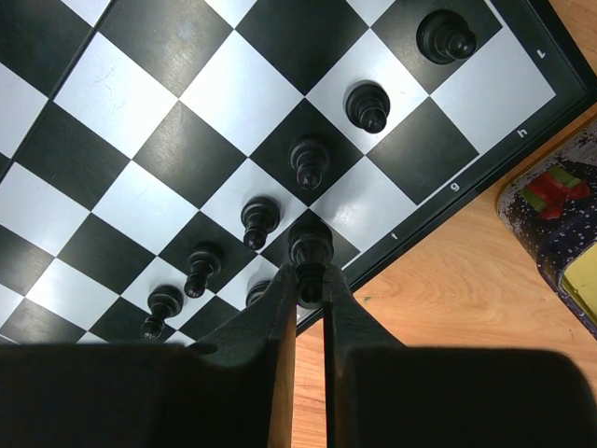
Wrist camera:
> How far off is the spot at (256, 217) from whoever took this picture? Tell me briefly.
158 millimetres or so.
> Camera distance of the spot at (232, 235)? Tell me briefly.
The camera is 173 millimetres from the spot at (232, 235).
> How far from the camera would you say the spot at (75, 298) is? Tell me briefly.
Approximately 194 millimetres.
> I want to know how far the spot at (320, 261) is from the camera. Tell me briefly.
Estimated at 159 millimetres.
